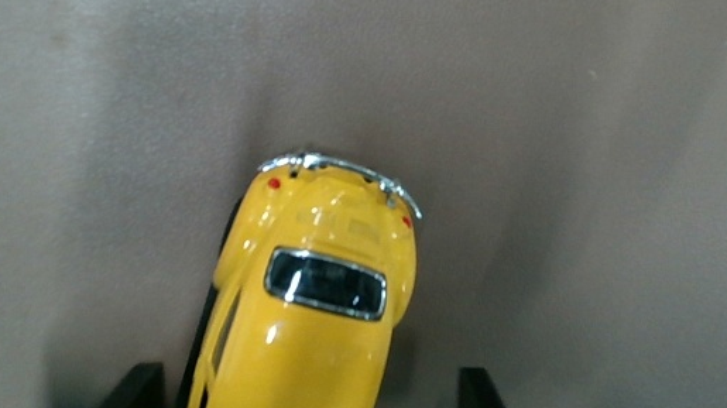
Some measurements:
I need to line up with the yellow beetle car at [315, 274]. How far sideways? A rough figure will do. 4 millimeters right or so.
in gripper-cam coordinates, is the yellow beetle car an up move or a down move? Up.
